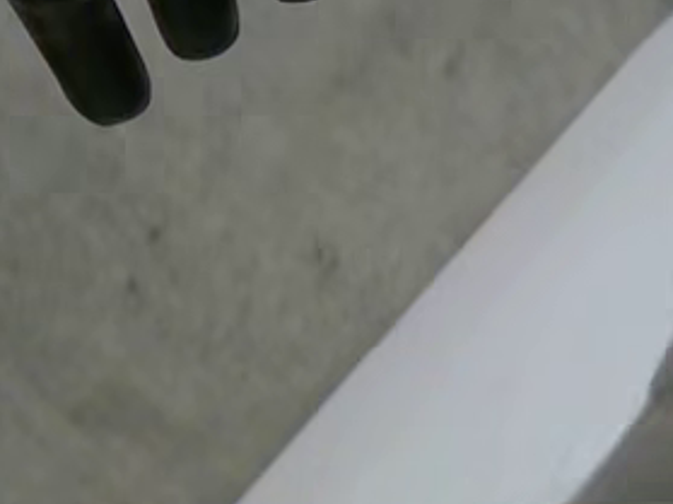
closer one (the spot at (478, 95), the spot at (502, 261))	The spot at (502, 261)
the spot at (584, 172) z-depth	64 centimetres
farther of the spot at (37, 488) and the spot at (539, 473)	The spot at (37, 488)
line length the spot at (539, 473) to the spot at (478, 261)	34 centimetres
the spot at (244, 85) range from camera	72 centimetres
the spot at (478, 261) depth (from camera)	67 centimetres
